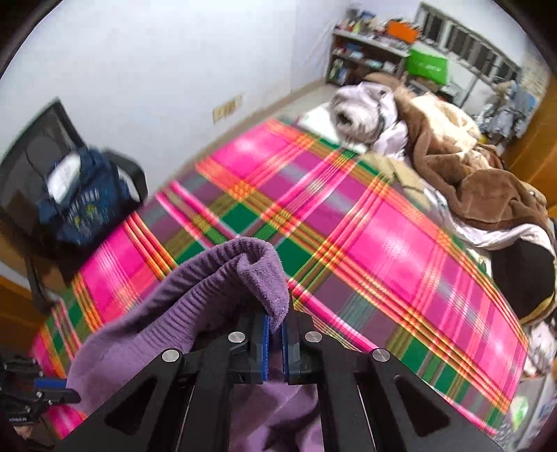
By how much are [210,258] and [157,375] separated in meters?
0.08

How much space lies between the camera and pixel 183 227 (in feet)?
0.82

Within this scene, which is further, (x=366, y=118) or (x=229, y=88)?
(x=229, y=88)

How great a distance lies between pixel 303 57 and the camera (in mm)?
1245

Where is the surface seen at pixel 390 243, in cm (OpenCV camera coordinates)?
(14.8, 0.6, 24.8)

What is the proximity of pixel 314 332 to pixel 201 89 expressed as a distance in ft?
4.00

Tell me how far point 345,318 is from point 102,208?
0.74 metres

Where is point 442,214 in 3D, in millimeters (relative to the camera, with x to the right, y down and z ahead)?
(551, -79, 548)

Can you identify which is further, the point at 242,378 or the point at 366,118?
the point at 366,118

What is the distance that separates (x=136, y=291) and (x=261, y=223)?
0.17 m

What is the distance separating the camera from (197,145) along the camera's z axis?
3.676 feet

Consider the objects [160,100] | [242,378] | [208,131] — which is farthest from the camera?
[208,131]

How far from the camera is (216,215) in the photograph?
25.9cm

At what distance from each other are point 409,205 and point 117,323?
0.38 m

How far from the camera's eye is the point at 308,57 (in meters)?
1.28

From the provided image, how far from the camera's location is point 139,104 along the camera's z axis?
66.8 centimetres

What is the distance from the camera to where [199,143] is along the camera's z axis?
1117 millimetres

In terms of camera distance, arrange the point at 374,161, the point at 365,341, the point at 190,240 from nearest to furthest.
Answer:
the point at 365,341 < the point at 190,240 < the point at 374,161

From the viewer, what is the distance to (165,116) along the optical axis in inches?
32.55

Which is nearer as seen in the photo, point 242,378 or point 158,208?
point 242,378

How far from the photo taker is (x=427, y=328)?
0.648ft

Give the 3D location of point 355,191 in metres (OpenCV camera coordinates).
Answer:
(0.111, -0.066, 0.280)

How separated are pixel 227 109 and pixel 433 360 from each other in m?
1.42
